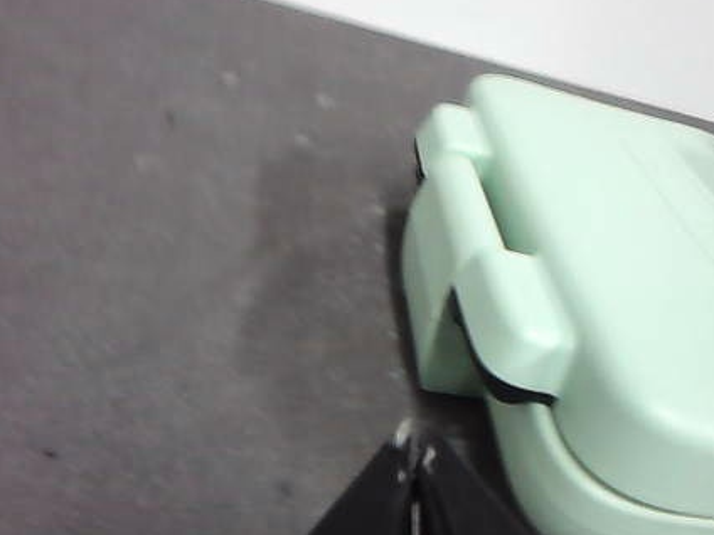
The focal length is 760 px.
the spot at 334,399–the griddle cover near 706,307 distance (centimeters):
14.0
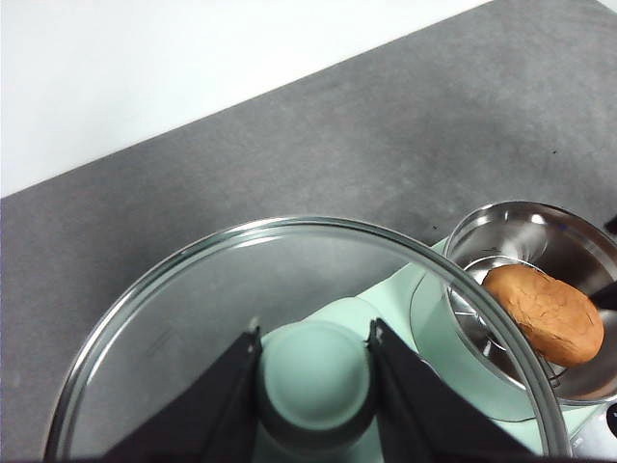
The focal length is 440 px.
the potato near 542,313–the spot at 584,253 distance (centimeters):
7.9
